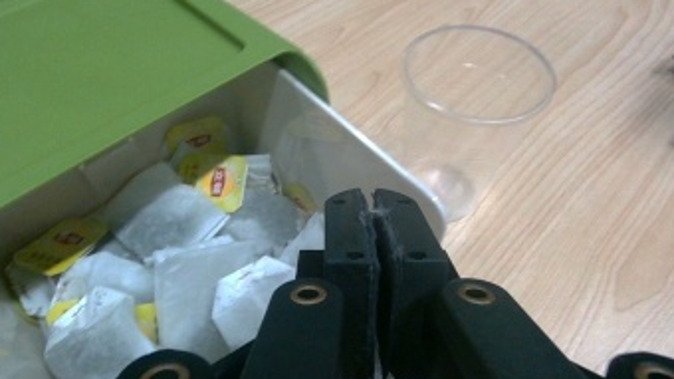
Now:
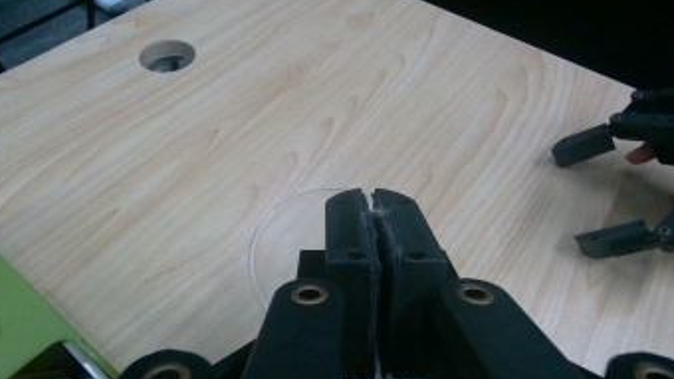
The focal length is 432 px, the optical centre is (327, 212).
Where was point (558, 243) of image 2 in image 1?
[672, 138]
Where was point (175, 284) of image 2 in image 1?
hidden
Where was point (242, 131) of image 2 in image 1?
[366, 30]
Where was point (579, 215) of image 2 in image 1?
out of view
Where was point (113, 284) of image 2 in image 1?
hidden
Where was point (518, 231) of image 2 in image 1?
[630, 126]
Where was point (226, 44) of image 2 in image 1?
out of view
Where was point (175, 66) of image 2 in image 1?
out of view
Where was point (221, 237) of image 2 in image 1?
[346, 107]
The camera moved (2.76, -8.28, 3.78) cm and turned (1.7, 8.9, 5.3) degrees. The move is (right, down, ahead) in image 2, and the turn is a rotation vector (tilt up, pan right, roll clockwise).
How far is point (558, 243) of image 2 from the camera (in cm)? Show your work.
In image 1: (672, 138)
Lens distortion: small
With the camera's turn undone = (672, 138) rotated by (-1.7, -8.9, -5.3) degrees = (566, 132)
Parallax in y = 132 - 243 = -111 px
Pixels from centre = 132 - 212 = -80 px
Depth = (focal length × move down - pixels from centre × move ahead) / parallax = (432 × (-8.28) - (-80) × 3.78) / (-111) = (-3576.96 - (-302.4)) / (-111) = -3274.56 / (-111) = 29.5 cm
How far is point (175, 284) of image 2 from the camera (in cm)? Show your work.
In image 1: hidden, so can't triangulate
Estimated depth ≈ 26.2 cm
